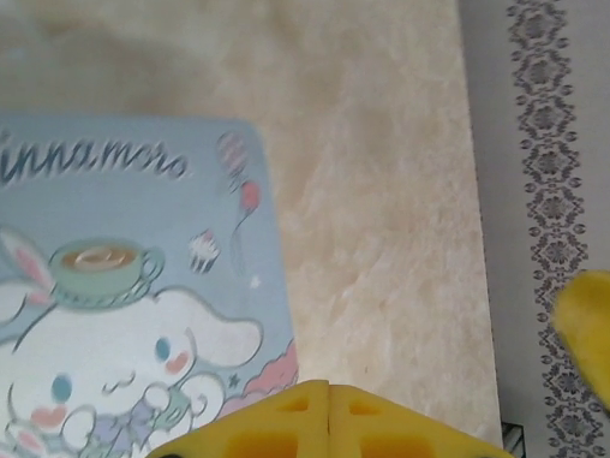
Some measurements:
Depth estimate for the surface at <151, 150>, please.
171 mm

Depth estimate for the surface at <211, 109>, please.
289 mm

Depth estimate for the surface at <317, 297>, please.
350 mm

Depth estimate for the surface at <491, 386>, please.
590 mm

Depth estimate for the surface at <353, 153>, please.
396 mm

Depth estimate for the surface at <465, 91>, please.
588 mm

